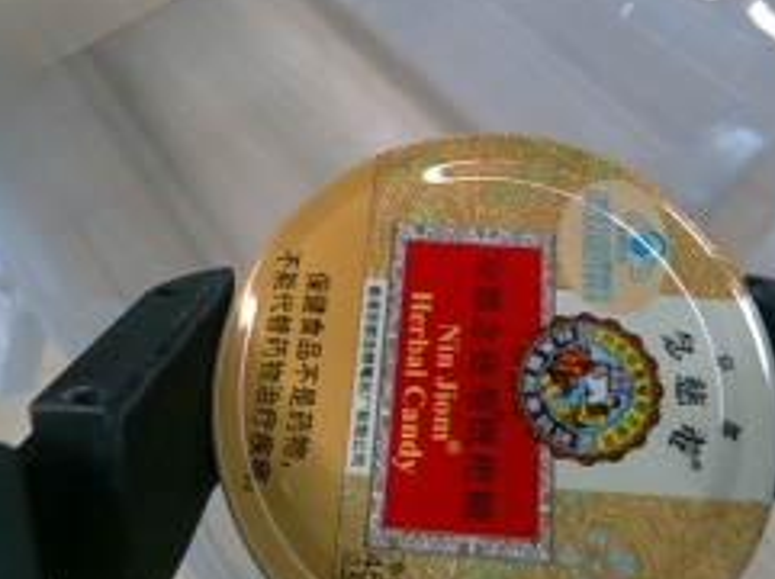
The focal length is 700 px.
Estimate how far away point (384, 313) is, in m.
0.084
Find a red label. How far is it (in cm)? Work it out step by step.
Location: (458, 442)
Endpoints: (461, 532), (465, 245)
Size in the image = √((465 - 461)² + (532 - 245)²) = 287 px
True size ≈ 3.3 cm
Depth = focal length · true size / size in the image = 700 · 3.3 / 287 = 8.0 cm
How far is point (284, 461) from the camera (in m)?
0.079
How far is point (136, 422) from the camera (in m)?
0.067
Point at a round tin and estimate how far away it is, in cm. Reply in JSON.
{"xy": [496, 394], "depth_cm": 8.1}
